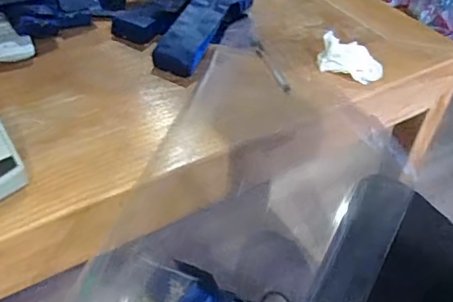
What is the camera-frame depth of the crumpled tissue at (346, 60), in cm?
67.6
